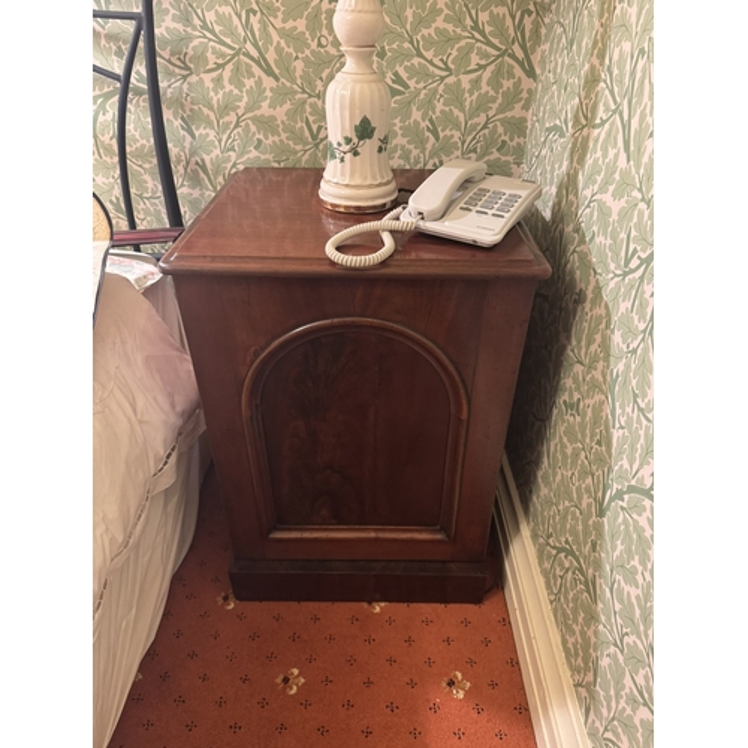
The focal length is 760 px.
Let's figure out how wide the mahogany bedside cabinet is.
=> 444 millimeters.
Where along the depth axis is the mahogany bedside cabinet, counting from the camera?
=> 1040 millimeters.
